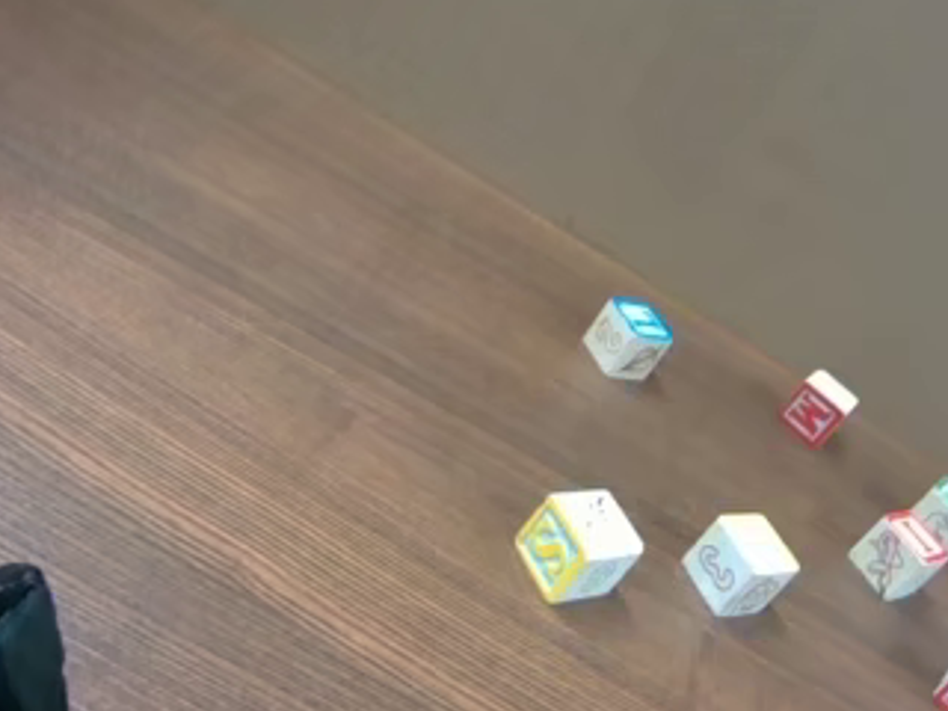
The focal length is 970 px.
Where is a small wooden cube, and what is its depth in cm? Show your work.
Position in the image: (739, 564)
Edges: (704, 600), (773, 531)
Size in pixels = sqrt((773 - 704)^2 + (600 - 531)^2) = 98 px
Physical size: about 4.0 cm
Depth = focal length * physical size / size in pixels = 970 * 4.0 / 98 = 39.6 cm
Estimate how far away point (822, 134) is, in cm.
57.7
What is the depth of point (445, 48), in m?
0.61
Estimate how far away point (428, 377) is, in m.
0.42
